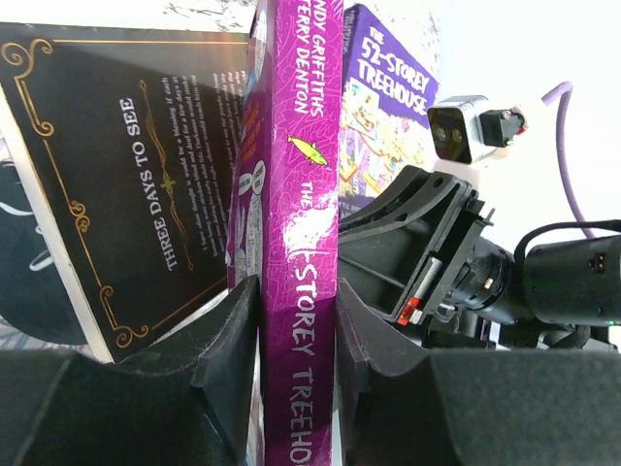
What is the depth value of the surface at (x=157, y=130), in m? Roughly 0.185 m.
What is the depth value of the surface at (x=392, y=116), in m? Roughly 0.345 m.
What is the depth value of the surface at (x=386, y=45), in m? Roughly 0.332 m.
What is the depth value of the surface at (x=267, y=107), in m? Roughly 0.126 m.
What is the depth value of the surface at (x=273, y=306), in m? Roughly 0.118 m.
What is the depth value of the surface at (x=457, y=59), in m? Roughly 0.701 m.
